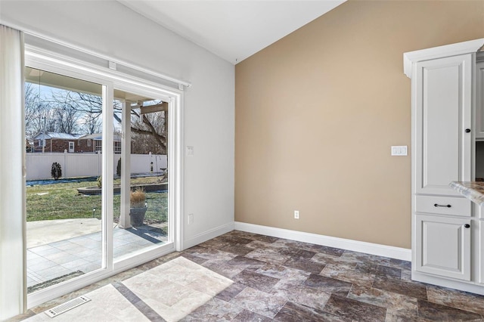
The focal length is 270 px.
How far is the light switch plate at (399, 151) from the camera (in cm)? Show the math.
Endpoints: (390, 150), (407, 150)
Real size ≈ 19.7 cm
Size in pixels = 407 - 390 = 17 px
Depth = focal length · real size / size in pixels = 270 · 19.7 / 17 = 312.9 cm
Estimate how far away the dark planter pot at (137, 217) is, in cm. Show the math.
Endpoints: (138, 207), (138, 226)
Real size ≈ 21.9 cm
Size in pixels = 226 - 207 = 19 px
Depth = focal length · real size / size in pixels = 270 · 21.9 / 19 = 311.2 cm
